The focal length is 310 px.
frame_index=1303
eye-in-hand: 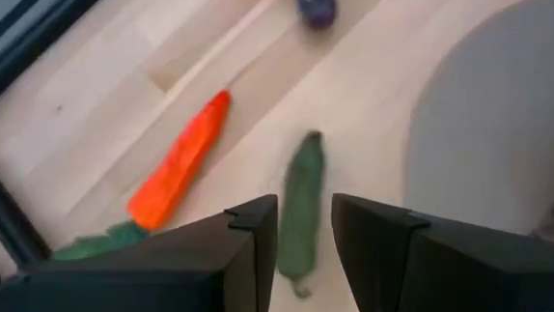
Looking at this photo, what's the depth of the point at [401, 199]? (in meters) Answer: approximately 0.275 m
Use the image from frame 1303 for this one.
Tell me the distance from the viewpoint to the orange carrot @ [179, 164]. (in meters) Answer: approximately 0.268 m
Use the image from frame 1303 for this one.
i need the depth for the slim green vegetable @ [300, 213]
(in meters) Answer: approximately 0.253 m
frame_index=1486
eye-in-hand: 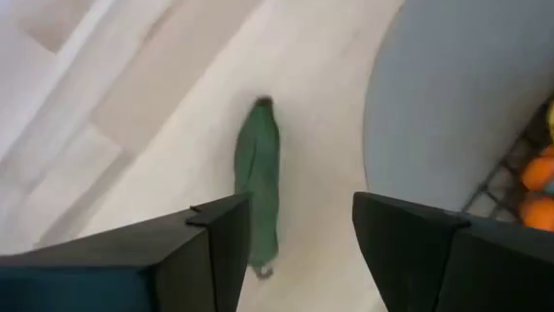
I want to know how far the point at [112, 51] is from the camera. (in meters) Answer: approximately 0.228 m
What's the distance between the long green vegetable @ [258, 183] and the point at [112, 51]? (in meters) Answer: approximately 0.144 m
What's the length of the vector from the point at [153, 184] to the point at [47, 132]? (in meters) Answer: approximately 0.086 m
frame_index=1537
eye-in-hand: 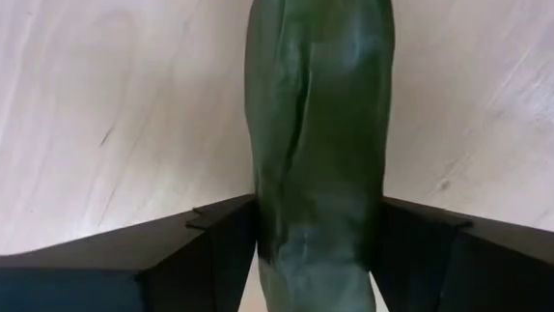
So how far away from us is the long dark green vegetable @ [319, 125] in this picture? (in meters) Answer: approximately 0.072 m
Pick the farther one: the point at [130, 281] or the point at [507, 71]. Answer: the point at [507, 71]
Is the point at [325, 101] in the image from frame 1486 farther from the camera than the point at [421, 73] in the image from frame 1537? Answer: yes
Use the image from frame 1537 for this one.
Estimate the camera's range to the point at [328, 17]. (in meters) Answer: approximately 0.065 m
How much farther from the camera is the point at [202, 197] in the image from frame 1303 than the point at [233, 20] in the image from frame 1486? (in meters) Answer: 0.057 m
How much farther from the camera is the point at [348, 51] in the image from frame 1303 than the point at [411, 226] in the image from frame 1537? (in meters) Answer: 0.227 m
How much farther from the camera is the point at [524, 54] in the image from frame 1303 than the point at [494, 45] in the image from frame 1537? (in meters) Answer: 0.205 m
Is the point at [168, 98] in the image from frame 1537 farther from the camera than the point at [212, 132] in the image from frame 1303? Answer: no
